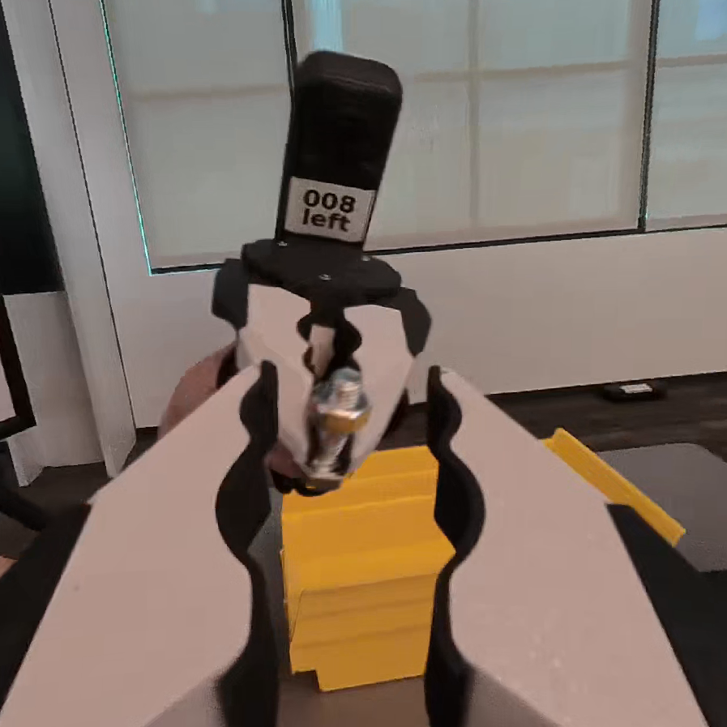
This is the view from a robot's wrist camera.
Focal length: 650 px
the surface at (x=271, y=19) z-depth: 2.8 m
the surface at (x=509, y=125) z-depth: 3.0 m
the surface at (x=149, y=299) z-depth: 2.9 m
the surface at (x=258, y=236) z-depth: 3.0 m
